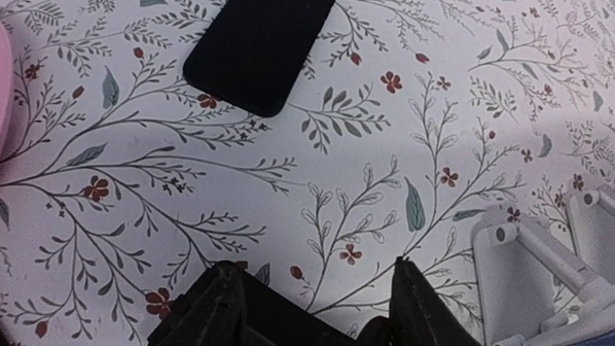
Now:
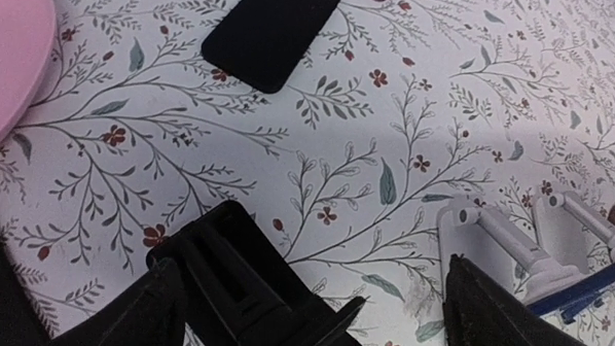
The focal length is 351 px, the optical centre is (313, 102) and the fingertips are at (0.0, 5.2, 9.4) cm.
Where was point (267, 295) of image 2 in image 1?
out of view
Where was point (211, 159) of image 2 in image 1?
[210, 205]
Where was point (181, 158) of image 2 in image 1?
[175, 207]
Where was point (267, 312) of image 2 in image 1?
out of view
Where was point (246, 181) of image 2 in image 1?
[254, 227]
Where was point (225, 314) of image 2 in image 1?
out of view
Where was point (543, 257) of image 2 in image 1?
[593, 279]
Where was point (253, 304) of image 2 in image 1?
out of view
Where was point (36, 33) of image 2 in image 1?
out of view
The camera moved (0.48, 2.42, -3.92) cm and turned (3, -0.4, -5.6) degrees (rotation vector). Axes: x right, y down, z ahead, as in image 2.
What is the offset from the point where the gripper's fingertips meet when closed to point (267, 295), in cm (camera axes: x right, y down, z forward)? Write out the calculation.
Same point in image 1: out of view, so can't triangulate
Depth by eye ≈ 12.9 cm
Right of the camera ≈ -1.9 cm
Down from the camera ≈ 7.9 cm
From the fingertips = (right, down, depth) − fingertips = (-1.9, 7.9, 12.9) − (0.0, 5.2, 9.4) = (-1.9, 2.7, 3.5) cm
If I closed now, would that point be between the fingertips? no
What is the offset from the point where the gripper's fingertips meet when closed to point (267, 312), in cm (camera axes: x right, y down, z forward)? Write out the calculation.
Same point in image 1: out of view, so can't triangulate
Depth by eye ≈ 12.1 cm
Right of the camera ≈ -1.8 cm
Down from the camera ≈ 8.3 cm
From the fingertips = (right, down, depth) − fingertips = (-1.8, 8.3, 12.1) − (0.0, 5.2, 9.4) = (-1.8, 3.1, 2.7) cm
If I closed now, would that point be between the fingertips? no
